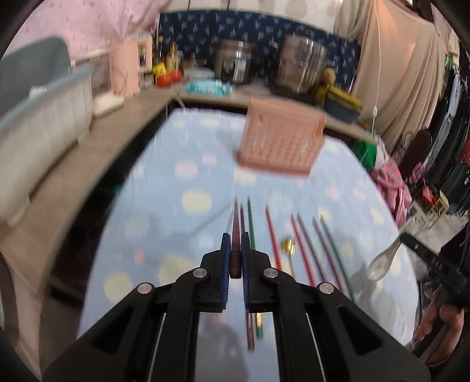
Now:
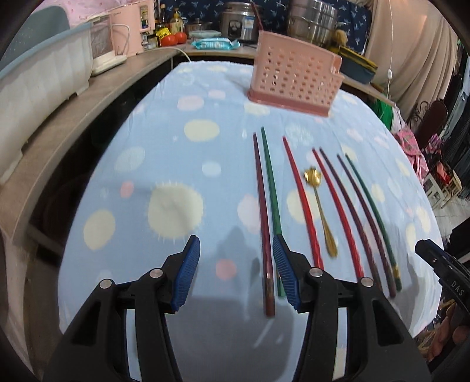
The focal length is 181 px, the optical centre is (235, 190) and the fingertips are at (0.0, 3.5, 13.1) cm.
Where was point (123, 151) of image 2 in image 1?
[130, 217]
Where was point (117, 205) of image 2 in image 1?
[132, 268]
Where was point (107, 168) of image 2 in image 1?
[118, 231]
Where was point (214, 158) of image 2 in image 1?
[207, 231]
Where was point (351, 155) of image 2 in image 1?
[326, 216]
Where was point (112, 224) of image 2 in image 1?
[129, 283]
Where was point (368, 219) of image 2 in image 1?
[334, 276]
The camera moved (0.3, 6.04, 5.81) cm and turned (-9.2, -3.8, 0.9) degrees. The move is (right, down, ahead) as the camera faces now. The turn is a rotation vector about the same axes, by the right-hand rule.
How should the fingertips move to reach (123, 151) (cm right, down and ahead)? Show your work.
Same point in image 1: (130, 217)
Lens distortion: too large to triangulate
Estimated depth: about 22.1 cm
Right of the camera: about -16.2 cm
Down from the camera: about -5.7 cm
Offset = (right, down, depth) - fingertips = (-16.2, -5.7, 22.1) - (0.0, 3.5, 13.1) = (-16.2, -9.2, 9.0) cm
Between the fingers? no
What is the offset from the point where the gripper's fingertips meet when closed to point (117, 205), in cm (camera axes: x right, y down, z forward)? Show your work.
Same point in image 1: (132, 268)
Lens distortion: too large to triangulate
Estimated depth: about 17.4 cm
Right of the camera: about -13.4 cm
Down from the camera: about 1.7 cm
Offset = (right, down, depth) - fingertips = (-13.4, 1.7, 17.4) - (0.0, 3.5, 13.1) = (-13.4, -1.8, 4.3) cm
Between the fingers? no
